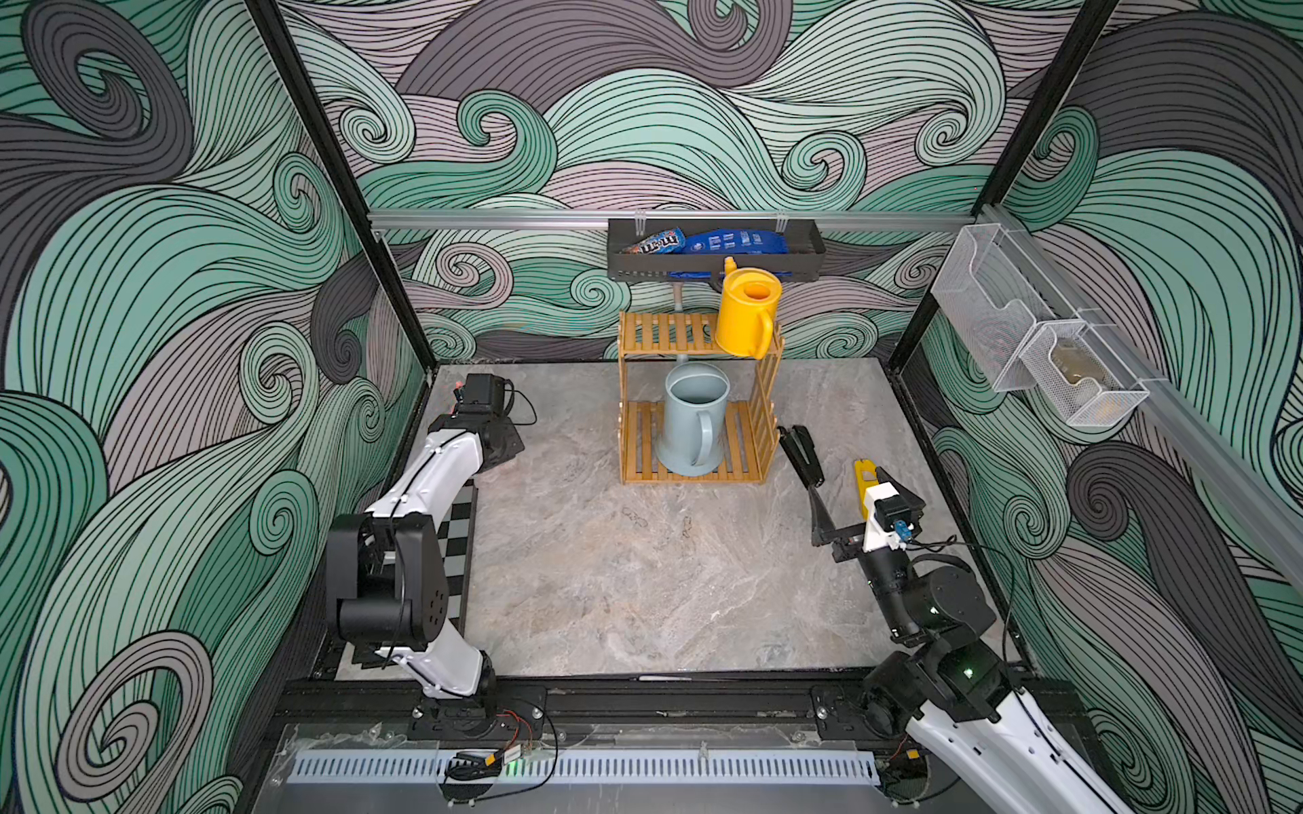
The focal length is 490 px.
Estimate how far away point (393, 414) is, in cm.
112.2
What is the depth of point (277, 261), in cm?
76.3
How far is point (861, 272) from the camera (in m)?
1.079
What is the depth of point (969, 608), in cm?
50.2
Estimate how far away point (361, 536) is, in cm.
45.8
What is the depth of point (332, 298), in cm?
89.8
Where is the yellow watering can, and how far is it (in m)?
(744, 327), 0.792 m
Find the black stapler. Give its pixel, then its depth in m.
(799, 446), 1.054 m
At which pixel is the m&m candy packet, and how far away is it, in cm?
(672, 242), 93.2 cm
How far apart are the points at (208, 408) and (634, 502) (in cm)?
67.7
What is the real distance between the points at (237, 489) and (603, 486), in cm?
58.6
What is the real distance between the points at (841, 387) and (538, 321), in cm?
75.6
